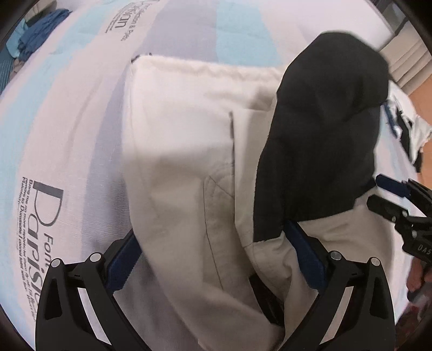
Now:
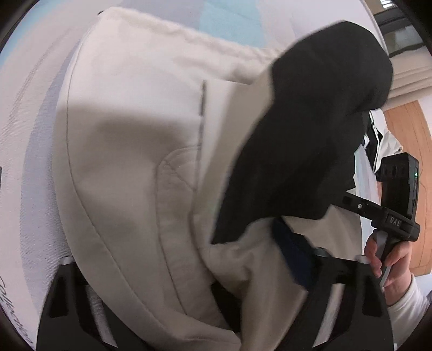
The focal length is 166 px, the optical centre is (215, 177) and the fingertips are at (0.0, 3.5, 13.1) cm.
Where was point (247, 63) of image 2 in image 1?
[266, 83]
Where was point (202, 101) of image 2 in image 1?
[232, 126]
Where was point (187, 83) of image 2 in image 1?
[218, 113]
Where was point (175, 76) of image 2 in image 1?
[208, 109]
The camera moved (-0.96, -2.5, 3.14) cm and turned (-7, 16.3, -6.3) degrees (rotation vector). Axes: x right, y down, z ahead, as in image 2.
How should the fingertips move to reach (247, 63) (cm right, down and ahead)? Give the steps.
Same point in image 1: (266, 83)
Lens distortion: too large to triangulate
Depth by eye ≈ 19.8 cm
Right of the camera ≈ 4.8 cm
Down from the camera ≈ -16.7 cm
Offset = (right, down, depth) − fingertips = (4.8, -16.7, 19.8) − (0.0, 3.5, 13.1) = (4.8, -20.2, 6.7) cm
Between the fingers? no
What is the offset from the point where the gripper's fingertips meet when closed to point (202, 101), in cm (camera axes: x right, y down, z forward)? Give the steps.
Same point in image 1: (232, 126)
Lens distortion: too large to triangulate
Depth by eye ≈ 13.4 cm
Right of the camera ≈ -1.1 cm
Down from the camera ≈ -6.6 cm
Offset = (right, down, depth) − fingertips = (-1.1, -6.6, 13.4) − (0.0, 3.5, 13.1) = (-1.1, -10.1, 0.3) cm
Between the fingers? no
